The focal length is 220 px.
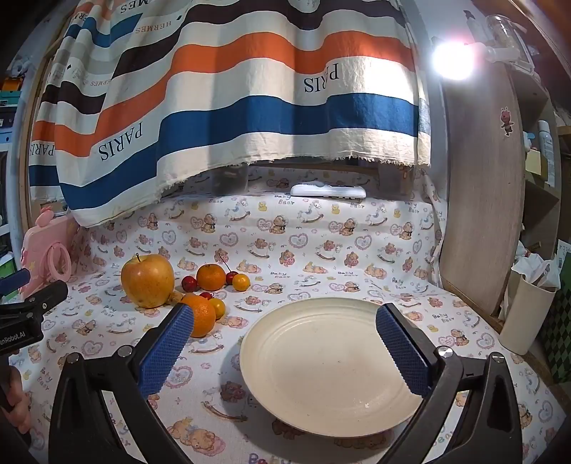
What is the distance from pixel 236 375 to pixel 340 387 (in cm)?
10.1

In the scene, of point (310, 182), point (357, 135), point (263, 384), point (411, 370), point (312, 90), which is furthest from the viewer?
point (310, 182)

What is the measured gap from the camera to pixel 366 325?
0.821ft

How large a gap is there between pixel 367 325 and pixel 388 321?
183 mm

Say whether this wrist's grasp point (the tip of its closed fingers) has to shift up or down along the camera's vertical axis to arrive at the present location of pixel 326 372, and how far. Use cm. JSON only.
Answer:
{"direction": "down", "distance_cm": 9.3}

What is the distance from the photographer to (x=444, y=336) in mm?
224

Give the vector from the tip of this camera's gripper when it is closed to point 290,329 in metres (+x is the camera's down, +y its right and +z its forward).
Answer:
(0.070, 0.005, 0.116)

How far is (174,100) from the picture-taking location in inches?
10.25

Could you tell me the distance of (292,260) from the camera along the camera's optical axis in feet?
1.434

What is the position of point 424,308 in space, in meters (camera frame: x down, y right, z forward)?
(0.112, 0.229, 0.294)

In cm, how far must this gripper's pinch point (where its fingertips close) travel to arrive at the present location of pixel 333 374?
11.9

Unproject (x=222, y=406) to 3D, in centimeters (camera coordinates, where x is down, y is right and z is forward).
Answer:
(14.4, -5.4, 14.4)

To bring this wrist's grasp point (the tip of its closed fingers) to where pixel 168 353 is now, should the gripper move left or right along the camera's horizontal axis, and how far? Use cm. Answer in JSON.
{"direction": "left", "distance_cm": 5.1}

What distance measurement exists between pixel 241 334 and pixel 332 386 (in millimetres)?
126

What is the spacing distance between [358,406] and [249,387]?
0.097 metres

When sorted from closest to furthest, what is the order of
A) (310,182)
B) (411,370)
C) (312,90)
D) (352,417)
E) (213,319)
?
(411,370) → (352,417) → (213,319) → (312,90) → (310,182)

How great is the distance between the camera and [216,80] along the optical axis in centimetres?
30.0

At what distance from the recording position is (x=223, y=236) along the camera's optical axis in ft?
1.337

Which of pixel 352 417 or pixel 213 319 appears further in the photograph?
pixel 213 319

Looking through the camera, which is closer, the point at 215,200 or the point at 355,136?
the point at 355,136

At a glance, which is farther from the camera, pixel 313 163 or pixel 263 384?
pixel 313 163

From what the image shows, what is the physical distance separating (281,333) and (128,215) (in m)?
0.410

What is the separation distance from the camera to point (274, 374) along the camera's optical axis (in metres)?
0.183

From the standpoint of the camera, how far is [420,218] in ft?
1.319

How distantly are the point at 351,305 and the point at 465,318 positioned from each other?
0.685ft

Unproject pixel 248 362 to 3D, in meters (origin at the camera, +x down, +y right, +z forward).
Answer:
(0.111, -0.034, 0.175)

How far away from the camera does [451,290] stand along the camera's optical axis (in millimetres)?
357
